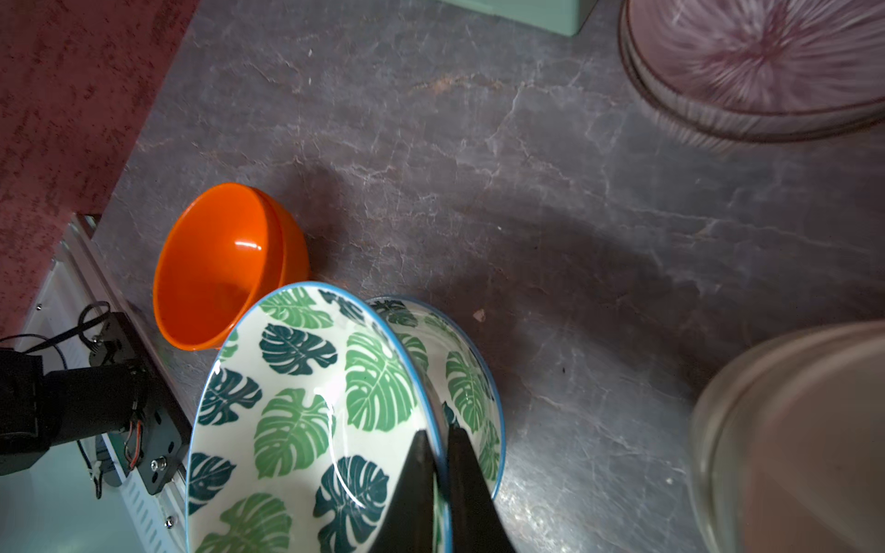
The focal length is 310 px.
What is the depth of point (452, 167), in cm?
22.9
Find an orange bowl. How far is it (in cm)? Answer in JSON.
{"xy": [219, 267], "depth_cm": 25.7}
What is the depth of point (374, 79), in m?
0.27
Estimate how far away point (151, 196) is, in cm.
38.3
